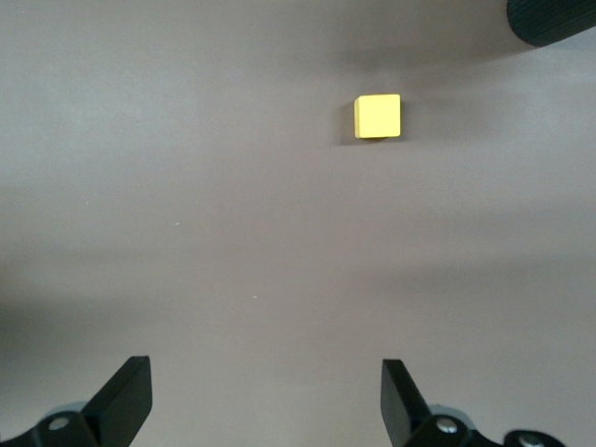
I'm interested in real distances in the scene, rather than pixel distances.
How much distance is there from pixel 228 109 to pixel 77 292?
0.353 meters

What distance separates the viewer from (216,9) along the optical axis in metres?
0.501

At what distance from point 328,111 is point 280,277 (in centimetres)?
24.1

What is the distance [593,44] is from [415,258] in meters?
0.352

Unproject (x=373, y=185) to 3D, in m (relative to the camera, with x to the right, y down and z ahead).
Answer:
(0.103, -0.052, 0.540)

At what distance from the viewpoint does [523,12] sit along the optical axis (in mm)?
459

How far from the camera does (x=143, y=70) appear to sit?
51.8cm

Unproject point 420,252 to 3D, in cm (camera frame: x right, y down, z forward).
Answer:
(17.4, 4.1, 55.6)

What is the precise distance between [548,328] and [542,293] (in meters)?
0.057

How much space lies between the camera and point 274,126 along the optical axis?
0.528 m

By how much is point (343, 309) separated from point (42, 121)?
0.497 meters

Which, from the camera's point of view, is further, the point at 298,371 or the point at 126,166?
the point at 298,371

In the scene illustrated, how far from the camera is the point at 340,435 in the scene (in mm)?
617

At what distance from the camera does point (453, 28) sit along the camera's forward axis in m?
0.499

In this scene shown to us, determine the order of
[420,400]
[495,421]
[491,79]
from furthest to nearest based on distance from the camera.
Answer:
[495,421]
[491,79]
[420,400]

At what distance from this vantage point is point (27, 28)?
1.678 ft

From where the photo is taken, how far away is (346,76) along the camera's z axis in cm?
51.3

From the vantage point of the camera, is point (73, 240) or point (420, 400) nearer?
point (420, 400)

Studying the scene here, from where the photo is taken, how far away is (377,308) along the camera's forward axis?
57.4 centimetres

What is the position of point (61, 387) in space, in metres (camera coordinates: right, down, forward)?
(-0.375, 0.260, 0.614)

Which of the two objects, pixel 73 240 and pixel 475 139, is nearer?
pixel 475 139

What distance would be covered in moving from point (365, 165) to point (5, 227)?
0.524 metres

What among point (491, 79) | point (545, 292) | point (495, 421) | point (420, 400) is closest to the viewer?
point (420, 400)
